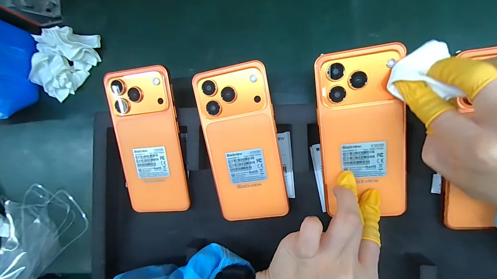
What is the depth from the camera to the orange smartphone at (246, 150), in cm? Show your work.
Edges: (227, 66), (258, 218)
Physical size across the line of sight ≈ 16.4 cm
Apparent size = sqrt((258 - 227)^2 + (218 - 66)^2) = 155 px
Focal length ≈ 220 px
Distance = focal length * physical size / apparent size = 220 * 16.4 / 155 = 23.3 cm
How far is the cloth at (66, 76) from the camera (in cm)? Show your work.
Edges: (62, 27), (62, 102)
Physical size across the line of sight ≈ 9.9 cm
Apparent size = 102 - 27 = 75 px
Distance = focal length * physical size / apparent size = 220 * 9.9 / 75 = 29.0 cm
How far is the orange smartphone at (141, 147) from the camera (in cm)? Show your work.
Edges: (134, 68), (161, 212)
Physical size across the line of sight ≈ 16.6 cm
Apparent size = sqrt((161 - 134)^2 + (212 - 68)^2) = 147 px
Distance = focal length * physical size / apparent size = 220 * 16.6 / 147 = 24.8 cm
